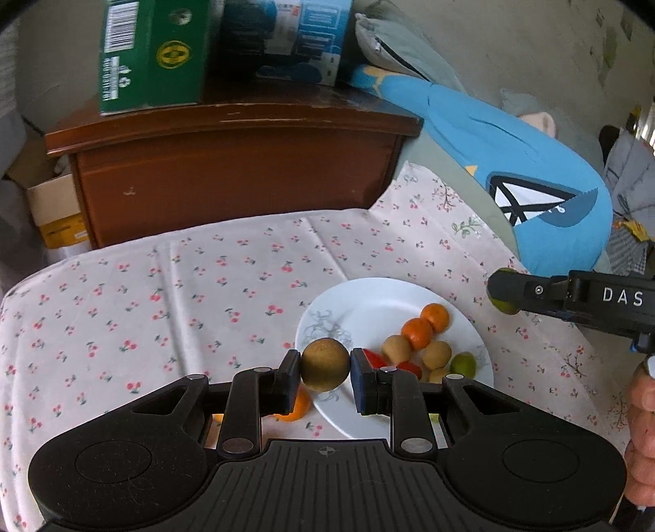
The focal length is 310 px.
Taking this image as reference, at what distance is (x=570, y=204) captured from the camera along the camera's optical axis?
237 millimetres

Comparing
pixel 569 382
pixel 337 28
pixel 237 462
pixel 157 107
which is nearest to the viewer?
pixel 237 462

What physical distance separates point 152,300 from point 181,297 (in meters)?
0.034

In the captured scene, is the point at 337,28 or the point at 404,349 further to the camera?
the point at 337,28

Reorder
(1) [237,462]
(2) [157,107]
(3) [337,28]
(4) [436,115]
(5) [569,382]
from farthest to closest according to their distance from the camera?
1. (3) [337,28]
2. (4) [436,115]
3. (5) [569,382]
4. (2) [157,107]
5. (1) [237,462]

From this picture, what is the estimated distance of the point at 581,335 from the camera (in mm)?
261

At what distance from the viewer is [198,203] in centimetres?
35.8

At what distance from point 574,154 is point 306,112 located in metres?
0.316

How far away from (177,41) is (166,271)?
25.5 centimetres

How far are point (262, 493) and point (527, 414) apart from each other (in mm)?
68

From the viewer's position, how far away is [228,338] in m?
0.276

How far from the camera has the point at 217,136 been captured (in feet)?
0.999

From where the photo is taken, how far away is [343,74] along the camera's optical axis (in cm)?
52.0

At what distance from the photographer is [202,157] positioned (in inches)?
12.42

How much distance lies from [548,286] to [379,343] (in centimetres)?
19.0

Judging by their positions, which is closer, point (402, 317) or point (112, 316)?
point (112, 316)

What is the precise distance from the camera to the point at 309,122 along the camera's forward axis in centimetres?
33.0

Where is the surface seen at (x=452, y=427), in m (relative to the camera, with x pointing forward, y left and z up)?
(0.079, -0.037, -0.043)

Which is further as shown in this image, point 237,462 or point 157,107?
point 157,107

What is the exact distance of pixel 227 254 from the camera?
35.3 centimetres

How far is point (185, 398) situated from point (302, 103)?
0.343 metres

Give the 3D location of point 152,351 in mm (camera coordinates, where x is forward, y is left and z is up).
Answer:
(246, 163, -64)

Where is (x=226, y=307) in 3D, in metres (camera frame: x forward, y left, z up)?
(0.300, 0.104, -0.026)
